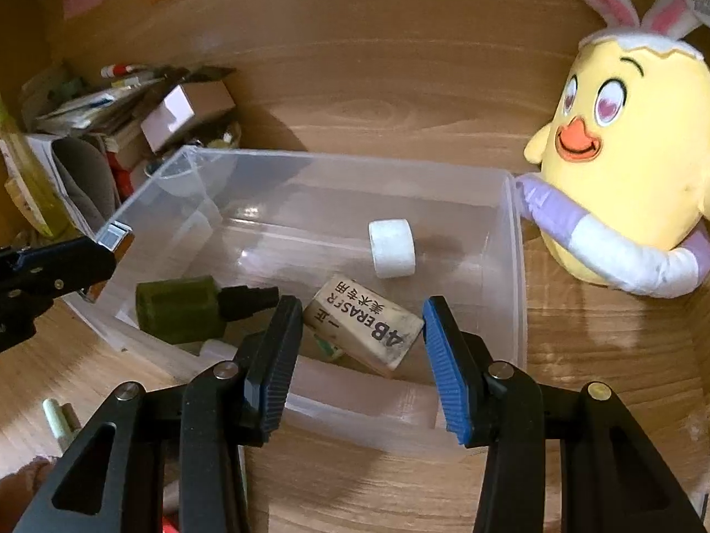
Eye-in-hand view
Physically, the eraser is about 3.9 centimetres in length.
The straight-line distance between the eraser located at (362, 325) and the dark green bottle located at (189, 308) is 12.0 centimetres.
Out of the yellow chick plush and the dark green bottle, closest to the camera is the yellow chick plush.
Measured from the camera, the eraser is 11.3 centimetres away.
